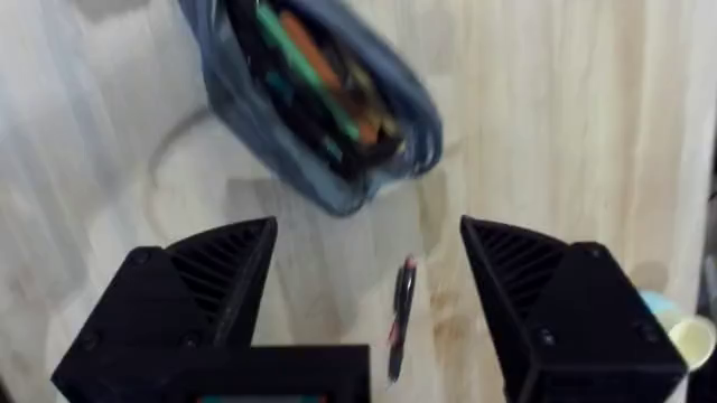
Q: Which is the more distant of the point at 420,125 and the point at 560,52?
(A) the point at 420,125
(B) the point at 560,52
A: (B)
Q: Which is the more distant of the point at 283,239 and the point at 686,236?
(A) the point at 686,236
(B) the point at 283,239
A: (A)
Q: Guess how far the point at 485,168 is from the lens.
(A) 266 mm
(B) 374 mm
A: (B)
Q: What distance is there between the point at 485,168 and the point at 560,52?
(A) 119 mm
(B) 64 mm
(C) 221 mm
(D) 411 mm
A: (A)
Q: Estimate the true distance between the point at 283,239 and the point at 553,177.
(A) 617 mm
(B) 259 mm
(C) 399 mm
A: (B)
